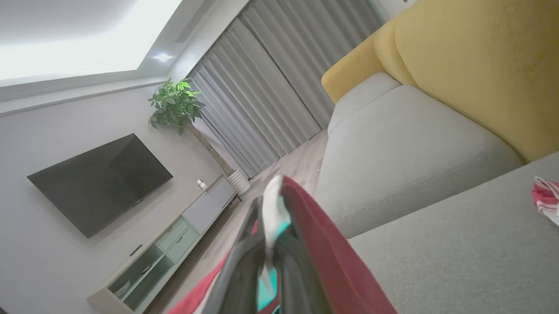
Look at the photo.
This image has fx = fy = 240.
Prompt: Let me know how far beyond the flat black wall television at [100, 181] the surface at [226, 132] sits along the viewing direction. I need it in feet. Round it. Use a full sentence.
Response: The camera's distance to the surface at [226, 132] is greater than its distance to the flat black wall television at [100, 181] by 7 ft.

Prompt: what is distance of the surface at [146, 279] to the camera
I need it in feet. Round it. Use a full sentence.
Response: By my estimate, the surface at [146, 279] is 7 ft from the camera.

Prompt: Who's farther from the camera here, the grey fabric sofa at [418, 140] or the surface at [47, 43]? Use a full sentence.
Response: Between the grey fabric sofa at [418, 140] and the surface at [47, 43], the object deeper in the scene is the surface at [47, 43].

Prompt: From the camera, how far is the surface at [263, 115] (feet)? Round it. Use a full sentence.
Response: Looking through the camera, the surface at [263, 115] is about 14 ft away.

